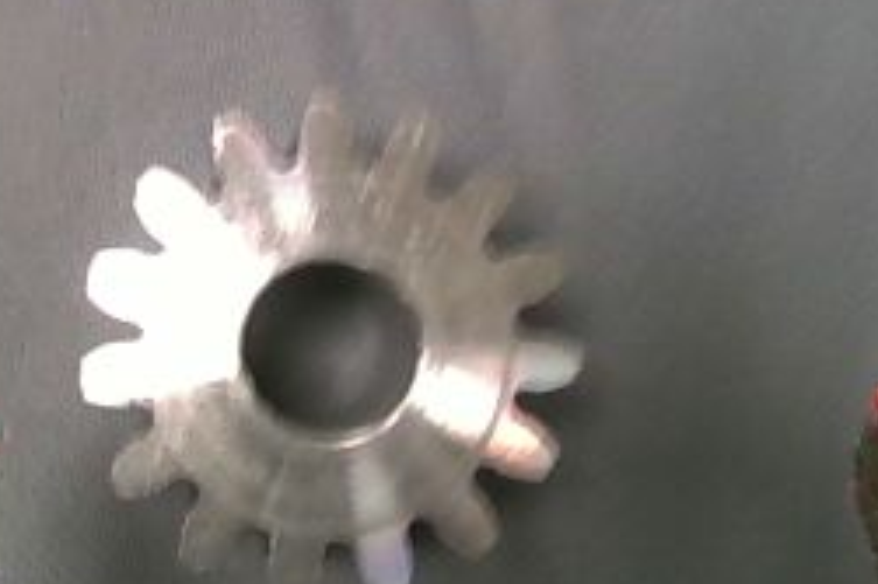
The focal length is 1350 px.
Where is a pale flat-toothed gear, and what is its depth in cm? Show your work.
Location: (320, 487)
Endpoints: (129, 494), (487, 238)
Span in the image = sqrt((487 - 129)**2 + (494 - 238)**2) = 440 px
Actual span ~ 4.1 cm
Distance = focal length * actual span / span in the image = 1350 * 4.1 / 440 = 12.6 cm
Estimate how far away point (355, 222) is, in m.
0.12
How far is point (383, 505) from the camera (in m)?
0.12
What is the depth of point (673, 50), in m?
0.15
